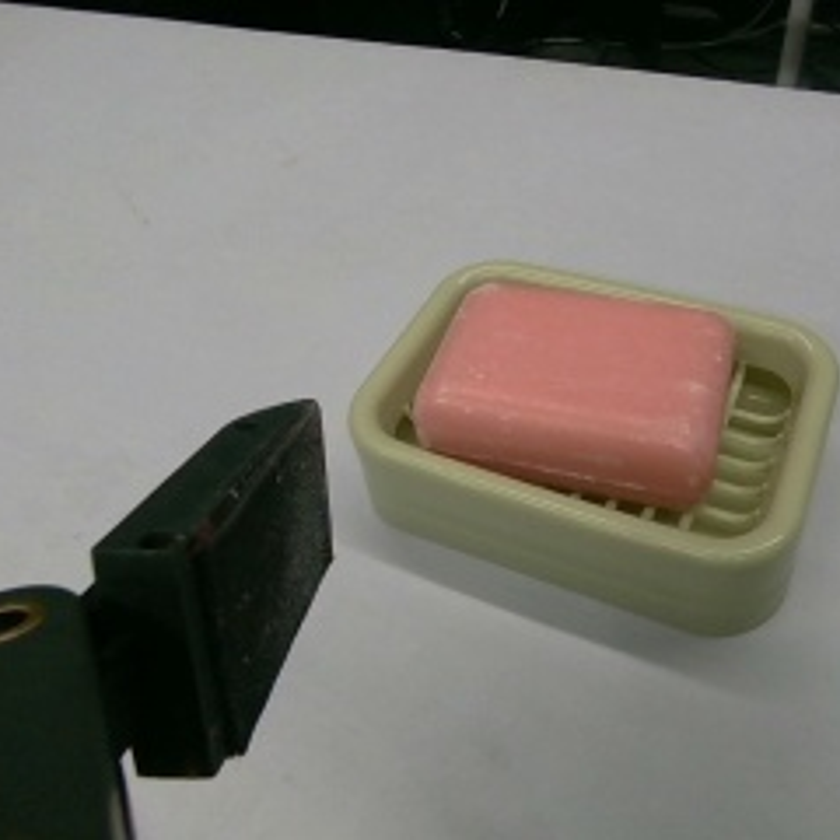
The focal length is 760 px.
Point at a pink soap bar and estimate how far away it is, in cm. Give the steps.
Position in the image: (575, 390)
Edges: (432, 363), (721, 415)
Apparent size = √((721 − 432)² + (415 − 363)²) = 294 px
Physical size ≈ 7.4 cm
Distance = focal length × physical size ÷ apparent size = 760 × 7.4 ÷ 294 = 19.1 cm
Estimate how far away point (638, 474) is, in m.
0.181
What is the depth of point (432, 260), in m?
0.298
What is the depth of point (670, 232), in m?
0.298
